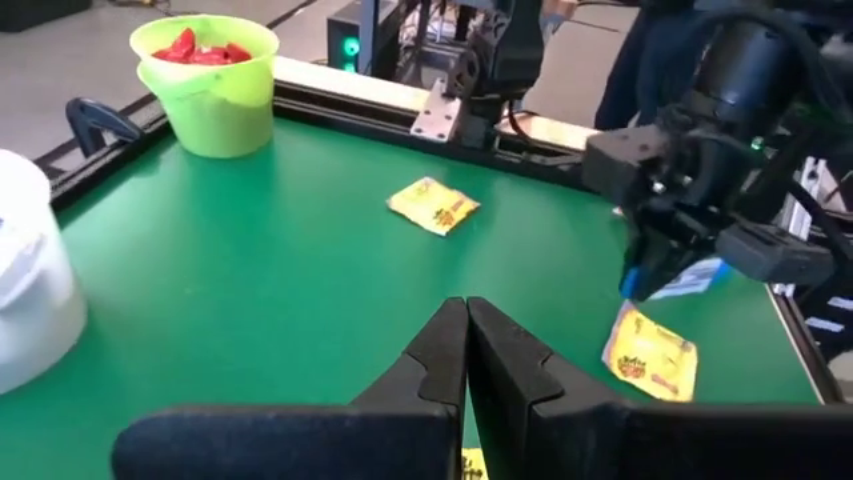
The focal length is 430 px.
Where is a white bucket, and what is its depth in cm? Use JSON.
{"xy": [43, 306], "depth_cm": 27.8}
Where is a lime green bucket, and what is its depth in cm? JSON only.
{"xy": [215, 98], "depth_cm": 44.3}
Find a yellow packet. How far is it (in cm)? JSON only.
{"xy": [649, 358], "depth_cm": 36.9}
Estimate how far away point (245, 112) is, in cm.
47.6
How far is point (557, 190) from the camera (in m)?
0.546
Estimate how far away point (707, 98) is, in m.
0.264
